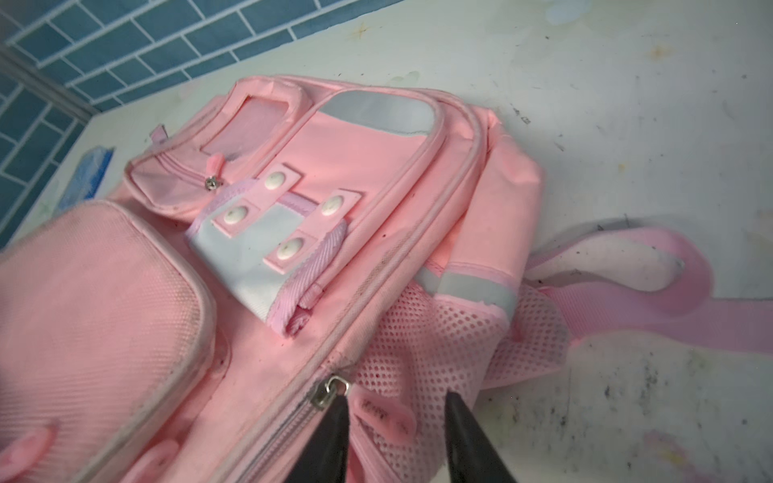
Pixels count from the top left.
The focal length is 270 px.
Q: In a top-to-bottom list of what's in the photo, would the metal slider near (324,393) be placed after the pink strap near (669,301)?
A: yes
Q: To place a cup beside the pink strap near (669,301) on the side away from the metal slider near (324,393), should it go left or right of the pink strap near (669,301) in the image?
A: right
